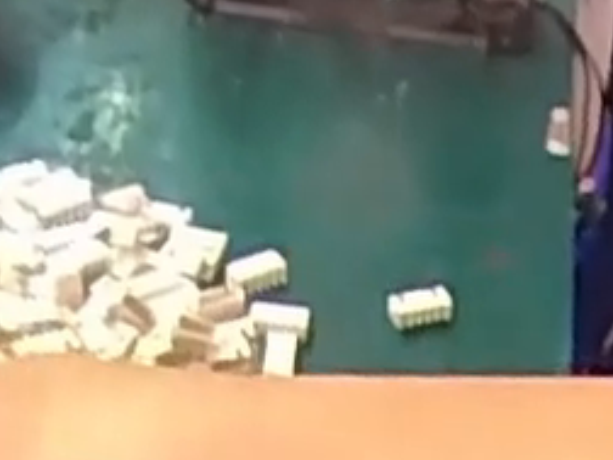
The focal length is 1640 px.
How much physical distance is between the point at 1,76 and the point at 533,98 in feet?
0.574

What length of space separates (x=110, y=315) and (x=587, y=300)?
0.478m

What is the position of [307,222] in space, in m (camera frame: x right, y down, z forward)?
(0.000, -0.002, 0.461)

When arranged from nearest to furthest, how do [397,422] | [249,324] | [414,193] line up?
1. [397,422]
2. [249,324]
3. [414,193]

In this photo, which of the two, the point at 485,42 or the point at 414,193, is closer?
the point at 414,193

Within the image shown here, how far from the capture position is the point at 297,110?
52.4 centimetres

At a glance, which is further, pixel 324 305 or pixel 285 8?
pixel 285 8

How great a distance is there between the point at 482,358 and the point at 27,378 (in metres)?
0.158

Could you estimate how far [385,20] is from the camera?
0.568m

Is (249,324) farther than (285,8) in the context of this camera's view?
No

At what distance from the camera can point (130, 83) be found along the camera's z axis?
1.734ft

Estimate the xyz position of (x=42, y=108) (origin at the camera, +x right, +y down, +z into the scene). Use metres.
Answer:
(-0.083, -0.038, 0.511)

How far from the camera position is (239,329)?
0.420m

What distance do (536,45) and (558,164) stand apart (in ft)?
0.209

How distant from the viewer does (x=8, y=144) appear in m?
0.491

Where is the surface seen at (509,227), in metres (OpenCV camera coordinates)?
(0.058, -0.001, 0.473)

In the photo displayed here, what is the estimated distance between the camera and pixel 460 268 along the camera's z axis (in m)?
0.452

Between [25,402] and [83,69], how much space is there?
0.254 m

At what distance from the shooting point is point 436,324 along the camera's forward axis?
436mm

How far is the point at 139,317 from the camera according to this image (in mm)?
407

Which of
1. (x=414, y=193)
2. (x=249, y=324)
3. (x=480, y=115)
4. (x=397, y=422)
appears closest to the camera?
(x=397, y=422)

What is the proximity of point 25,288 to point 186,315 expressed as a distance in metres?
0.042

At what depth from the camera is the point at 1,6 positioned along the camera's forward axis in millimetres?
574
